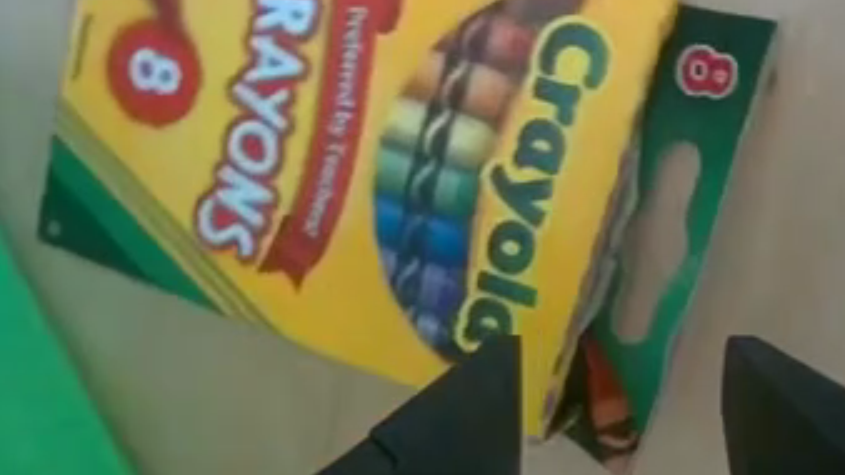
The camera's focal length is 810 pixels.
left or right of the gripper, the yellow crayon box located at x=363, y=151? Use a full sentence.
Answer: Horizontally, the yellow crayon box located at x=363, y=151 is offset from the gripper to the left.
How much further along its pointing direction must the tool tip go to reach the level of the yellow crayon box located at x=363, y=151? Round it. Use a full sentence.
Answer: The fingertips would come level with the yellow crayon box located at x=363, y=151 after a forward move of 1in.
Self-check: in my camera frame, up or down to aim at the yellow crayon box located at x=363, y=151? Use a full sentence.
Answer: Pointing the TCP at the yellow crayon box located at x=363, y=151 means moving it in the image up.
